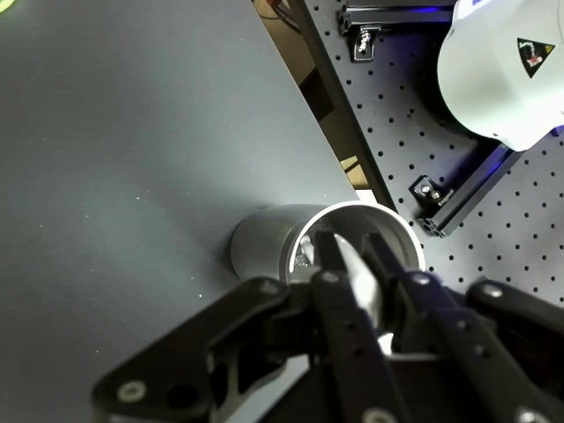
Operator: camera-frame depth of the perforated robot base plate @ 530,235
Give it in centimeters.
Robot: Roughly 55.4 centimetres.
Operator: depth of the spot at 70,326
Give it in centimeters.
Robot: Roughly 42.6 centimetres.
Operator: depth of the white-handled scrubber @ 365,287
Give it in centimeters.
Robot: Roughly 14.2 centimetres.
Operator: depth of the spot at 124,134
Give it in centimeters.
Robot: Roughly 44.2 centimetres.
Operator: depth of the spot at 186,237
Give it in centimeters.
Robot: Roughly 45.4 centimetres.
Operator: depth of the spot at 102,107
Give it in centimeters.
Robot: Roughly 43.7 centimetres.
